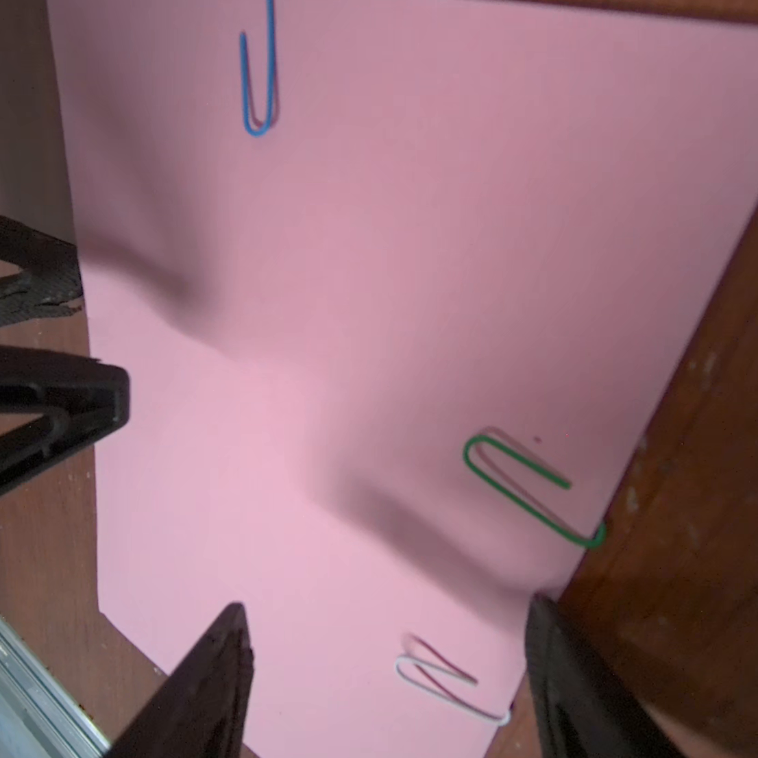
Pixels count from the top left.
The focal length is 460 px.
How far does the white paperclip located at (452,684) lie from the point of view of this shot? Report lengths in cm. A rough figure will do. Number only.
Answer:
11
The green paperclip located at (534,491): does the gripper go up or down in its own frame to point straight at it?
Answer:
up
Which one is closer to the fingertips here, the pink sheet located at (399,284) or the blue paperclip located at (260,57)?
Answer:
pink sheet
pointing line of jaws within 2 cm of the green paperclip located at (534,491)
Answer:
No.
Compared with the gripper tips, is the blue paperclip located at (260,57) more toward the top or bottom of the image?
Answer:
Top.
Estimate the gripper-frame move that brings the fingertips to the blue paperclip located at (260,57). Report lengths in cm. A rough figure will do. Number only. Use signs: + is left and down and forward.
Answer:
(+3, -10, +5)
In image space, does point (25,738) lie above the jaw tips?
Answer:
No.
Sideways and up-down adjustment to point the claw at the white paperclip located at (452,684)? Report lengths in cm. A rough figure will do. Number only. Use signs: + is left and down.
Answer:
(-1, +3)
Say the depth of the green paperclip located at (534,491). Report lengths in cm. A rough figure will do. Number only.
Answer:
9
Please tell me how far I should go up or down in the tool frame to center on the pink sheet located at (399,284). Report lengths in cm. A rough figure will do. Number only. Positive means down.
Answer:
-6
